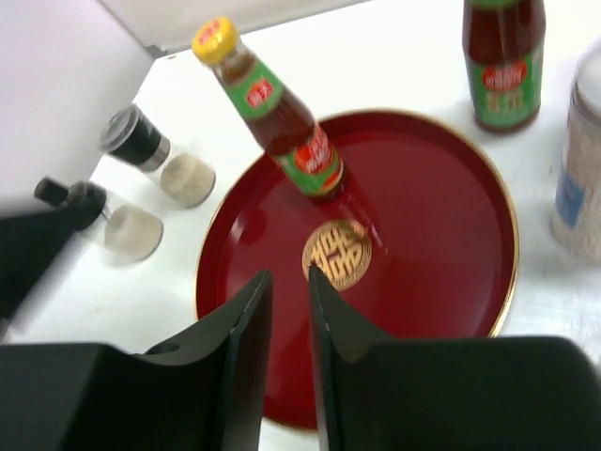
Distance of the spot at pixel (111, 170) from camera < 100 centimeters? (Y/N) Y
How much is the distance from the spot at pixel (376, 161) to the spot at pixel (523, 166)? Approximately 130 millimeters
